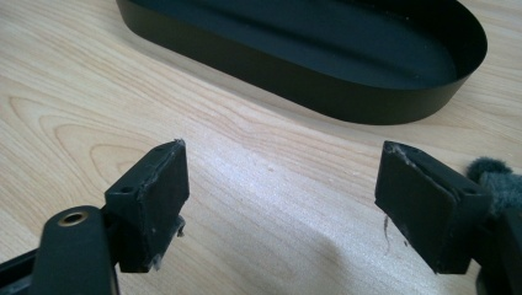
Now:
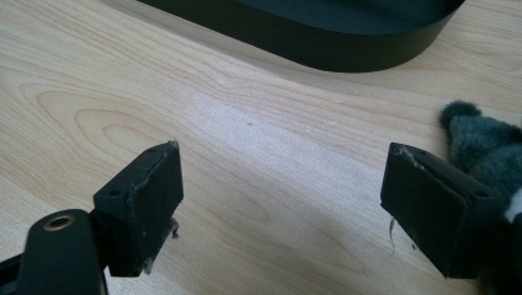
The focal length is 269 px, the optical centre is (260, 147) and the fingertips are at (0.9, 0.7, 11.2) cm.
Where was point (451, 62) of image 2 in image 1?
[469, 120]
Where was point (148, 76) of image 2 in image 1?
[169, 116]
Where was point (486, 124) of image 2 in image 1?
[521, 182]
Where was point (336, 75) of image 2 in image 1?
[357, 126]
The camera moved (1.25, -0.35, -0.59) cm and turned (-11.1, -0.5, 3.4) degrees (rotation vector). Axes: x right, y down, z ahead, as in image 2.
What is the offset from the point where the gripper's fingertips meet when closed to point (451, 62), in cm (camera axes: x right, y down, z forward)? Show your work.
In image 1: (469, 120)
Lens distortion: small
Corrected for the turn = (469, 120) rotated by (11.1, 0.5, -3.4) degrees = (479, 52)
Disparity in x = 479 − 451 = 28 px
Pixels from centre = 479 − 260 = 219 px
Depth = (focal length × move right − pixels from centre × move ahead) / disparity = (269 × 1.25 − 219 × (-0.59)) / 28 = (336.25 − (-129.21)) / 28 = 465.46 / 28 = 16.6 cm
Right of the camera = (x − centre x) × depth / focal length = (451 − 260) × 16.6 / 269 = 11.8 cm
Down from the camera = (y − centre y) × depth / focal length = (62 − 147) × 16.6 / 269 = -5.2 cm
From the fingertips = (right, down, depth) − fingertips = (11.8, -5.2, 16.6) − (0.9, 0.7, 11.2) = (10.9, -5.9, 5.4) cm
Is that point where the fingertips would close? no
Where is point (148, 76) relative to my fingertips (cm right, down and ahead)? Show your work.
In image 1: (169, 116)
Lens distortion: small
Corrected for the turn = (169, 116) rotated by (11.1, 0.5, -3.4) degrees = (165, 67)
Disparity in x = 165 − 148 = 17 px
Pixels from centre = 165 − 260 = -95 px
Depth = (focal length × move right − pixels from centre × move ahead) / disparity = (269 × 1.25 − (-95) × (-0.59)) / 17 = (336.25 − 56.05) / 17 = 280.2 / 17 = 16.5 cm
Right of the camera = (x − centre x) × depth / focal length = (148 − 260) × 16.5 / 269 = -6.9 cm
Down from the camera = (y − centre y) × depth / focal length = (76 − 147) × 16.5 / 269 = -4.4 cm
From the fingertips = (right, down, depth) − fingertips = (-6.9, -4.4, 16.5) − (0.9, 0.7, 11.2) = (-7.8, -5.1, 5.3) cm
Is that point where the fingertips would close? no
